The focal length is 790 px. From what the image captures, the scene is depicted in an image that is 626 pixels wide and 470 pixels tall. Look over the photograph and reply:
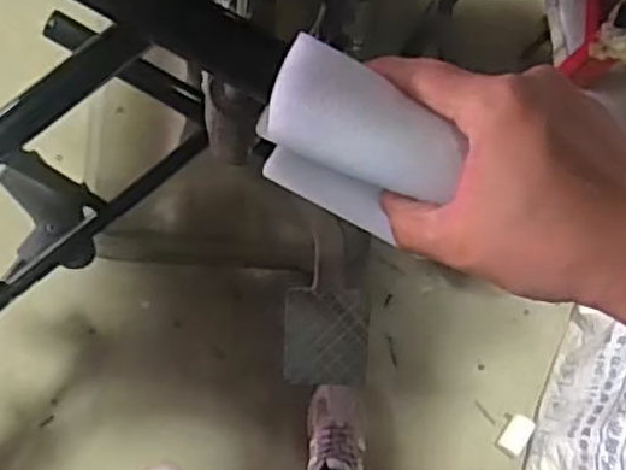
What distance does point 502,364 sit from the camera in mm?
1422

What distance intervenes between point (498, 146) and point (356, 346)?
3.201 feet

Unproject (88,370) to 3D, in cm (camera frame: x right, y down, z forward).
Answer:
(-37.5, 22.8, 132.2)

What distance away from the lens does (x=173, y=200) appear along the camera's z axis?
1.283 metres

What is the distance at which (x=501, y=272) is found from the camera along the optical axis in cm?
28.1

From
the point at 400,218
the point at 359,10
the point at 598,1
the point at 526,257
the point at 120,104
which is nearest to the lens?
the point at 526,257

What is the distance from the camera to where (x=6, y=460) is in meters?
1.288

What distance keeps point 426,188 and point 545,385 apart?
1.226m

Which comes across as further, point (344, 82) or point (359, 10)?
point (359, 10)

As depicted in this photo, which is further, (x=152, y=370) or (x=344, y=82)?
(x=152, y=370)

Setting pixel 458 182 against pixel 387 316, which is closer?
pixel 458 182

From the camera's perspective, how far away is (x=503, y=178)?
0.275m

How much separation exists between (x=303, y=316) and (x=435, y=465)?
40.4cm

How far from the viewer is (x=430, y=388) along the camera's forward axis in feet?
4.600

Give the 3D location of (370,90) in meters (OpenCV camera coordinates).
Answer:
(0.021, -0.053, 0.294)

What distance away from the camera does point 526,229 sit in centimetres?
27.3

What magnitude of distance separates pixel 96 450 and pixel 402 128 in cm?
116.9

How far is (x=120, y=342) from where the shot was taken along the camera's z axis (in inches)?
52.43

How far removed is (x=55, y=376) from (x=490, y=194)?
116.5 centimetres

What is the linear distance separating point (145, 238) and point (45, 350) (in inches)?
9.74

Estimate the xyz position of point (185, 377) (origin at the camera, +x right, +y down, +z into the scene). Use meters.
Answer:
(-0.216, 0.244, 1.340)

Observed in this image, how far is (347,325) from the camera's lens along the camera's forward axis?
1.225 meters

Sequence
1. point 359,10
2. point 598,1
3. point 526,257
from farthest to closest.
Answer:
point 359,10 > point 598,1 > point 526,257
